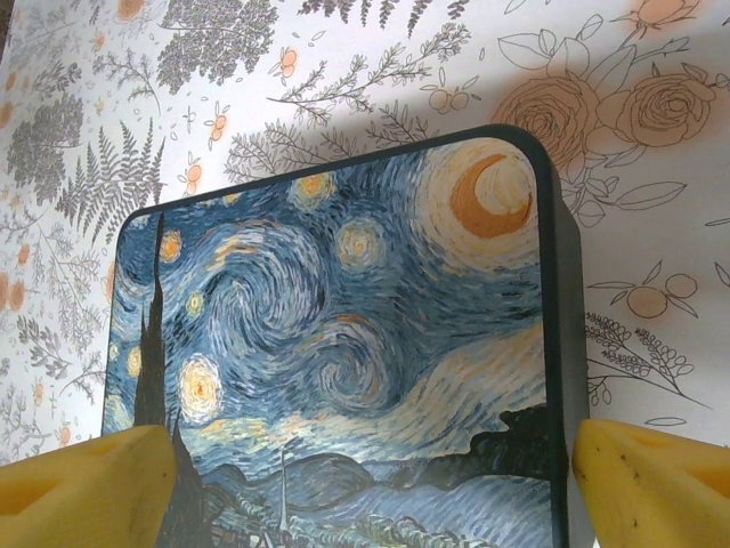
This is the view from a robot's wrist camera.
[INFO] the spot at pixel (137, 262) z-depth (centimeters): 18
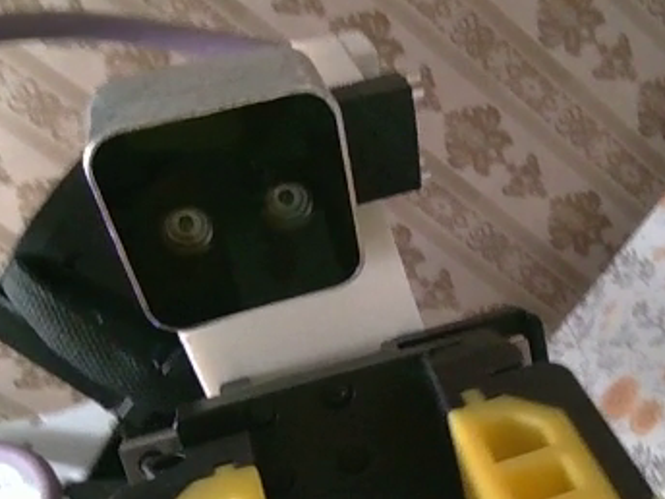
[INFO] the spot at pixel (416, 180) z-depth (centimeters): 15
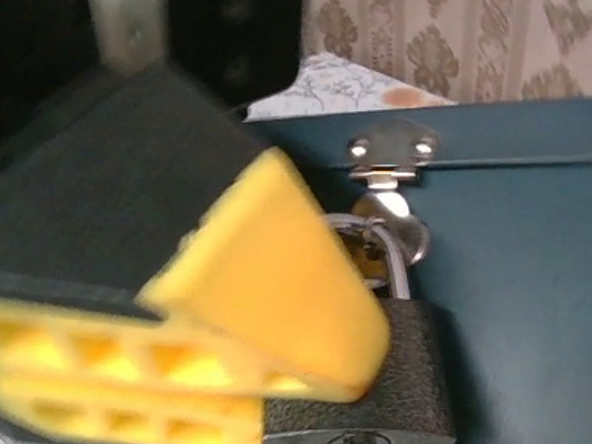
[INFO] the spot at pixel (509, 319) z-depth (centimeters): 11
